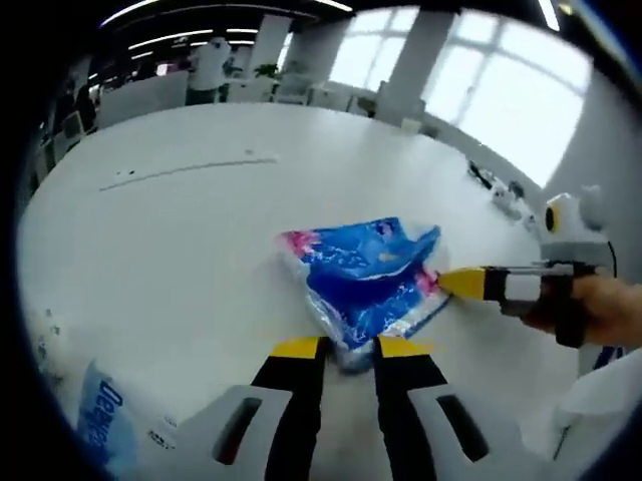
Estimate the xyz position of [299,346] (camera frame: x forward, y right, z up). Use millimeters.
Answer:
(94, -20, -48)

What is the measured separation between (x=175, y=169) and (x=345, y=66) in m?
4.218

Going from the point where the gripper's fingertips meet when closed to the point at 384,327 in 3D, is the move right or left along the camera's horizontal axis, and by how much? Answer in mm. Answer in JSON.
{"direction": "right", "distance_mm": 32}

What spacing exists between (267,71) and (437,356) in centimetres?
364.1

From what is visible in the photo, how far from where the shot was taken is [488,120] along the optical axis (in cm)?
146.7

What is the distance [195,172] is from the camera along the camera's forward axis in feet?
0.705

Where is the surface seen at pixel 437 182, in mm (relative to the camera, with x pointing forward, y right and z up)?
(438, 221, 147)

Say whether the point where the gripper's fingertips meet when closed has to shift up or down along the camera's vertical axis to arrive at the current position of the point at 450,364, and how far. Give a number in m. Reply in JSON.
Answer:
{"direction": "down", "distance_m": 0.042}

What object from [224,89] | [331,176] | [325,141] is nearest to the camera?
[331,176]

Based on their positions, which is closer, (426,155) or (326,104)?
(426,155)

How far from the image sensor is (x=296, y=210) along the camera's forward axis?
21.4 cm

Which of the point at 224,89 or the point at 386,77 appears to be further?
the point at 386,77

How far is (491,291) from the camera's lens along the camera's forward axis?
148 millimetres

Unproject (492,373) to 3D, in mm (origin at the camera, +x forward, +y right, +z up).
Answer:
(131, 136, -114)

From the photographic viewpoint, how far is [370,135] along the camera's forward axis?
0.582 meters

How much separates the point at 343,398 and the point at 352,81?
13.367 ft

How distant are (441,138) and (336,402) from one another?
2.569m

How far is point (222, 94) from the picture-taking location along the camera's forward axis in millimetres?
1869

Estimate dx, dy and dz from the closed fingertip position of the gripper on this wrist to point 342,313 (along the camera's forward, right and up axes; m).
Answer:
(0.001, 0.003, 0.010)

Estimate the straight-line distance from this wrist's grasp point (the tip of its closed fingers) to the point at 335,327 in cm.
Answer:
0.7

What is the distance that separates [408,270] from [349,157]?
0.922 feet

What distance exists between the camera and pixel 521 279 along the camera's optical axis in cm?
12.5

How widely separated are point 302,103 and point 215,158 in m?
2.924

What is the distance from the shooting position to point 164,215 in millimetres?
153

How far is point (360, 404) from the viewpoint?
0.333 feet

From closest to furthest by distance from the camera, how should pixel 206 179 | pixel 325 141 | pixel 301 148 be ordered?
pixel 206 179, pixel 301 148, pixel 325 141

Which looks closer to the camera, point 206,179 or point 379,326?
point 379,326
